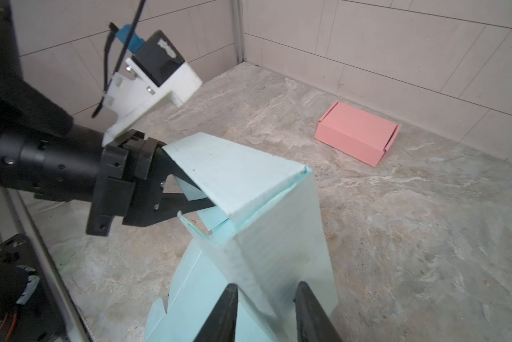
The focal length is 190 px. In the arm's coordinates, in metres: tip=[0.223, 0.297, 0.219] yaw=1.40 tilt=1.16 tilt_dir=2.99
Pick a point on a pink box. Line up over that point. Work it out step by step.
Pink box: at (351, 130)
Where the gripper would land: (260, 294)
Gap right in the picture ≈ 0.194 m
Gap up in the picture ≈ 0.332 m
Picture right, in the arm's axes = (cos(yaw), sin(yaw)) = (cos(1.40), sin(1.40)) = (0.170, 0.985)
Picture up, in the arm's axes = (-sin(yaw), cos(yaw)) = (-0.985, 0.170)
Move = gap right × picture right + gap up × picture up = 0.194 × (0.170, 0.985) + 0.332 × (-0.985, 0.170) = (-0.294, 0.248) m
Goal = tip + move = (0.223, 0.297) + (-0.294, 0.248) = (-0.071, 0.545) m
Length of the move = √((-0.294)² + 0.248²) = 0.385 m
Lined up to begin with (within 0.02 m)? 0.385 ≥ 0.02, so no
